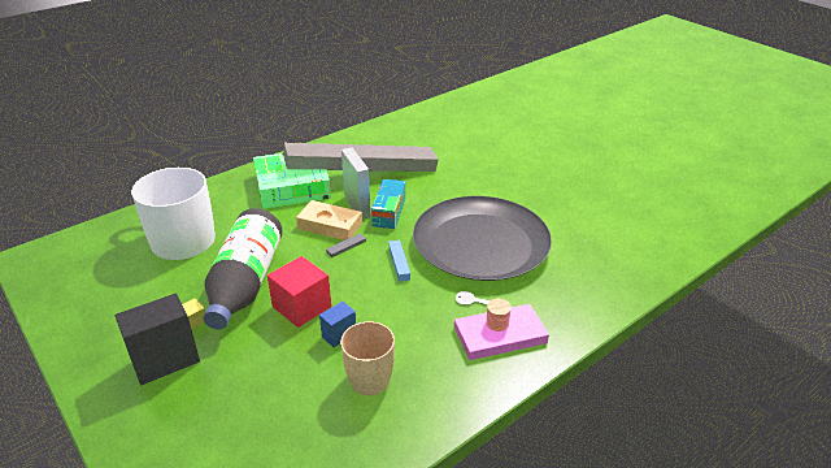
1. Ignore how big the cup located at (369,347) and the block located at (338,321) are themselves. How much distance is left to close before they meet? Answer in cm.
4 centimeters
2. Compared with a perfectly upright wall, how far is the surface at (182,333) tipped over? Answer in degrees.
0°
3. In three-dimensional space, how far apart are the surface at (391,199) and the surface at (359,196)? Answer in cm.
5 centimeters
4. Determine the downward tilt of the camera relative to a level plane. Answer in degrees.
37°
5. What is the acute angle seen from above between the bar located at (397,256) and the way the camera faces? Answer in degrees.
13°
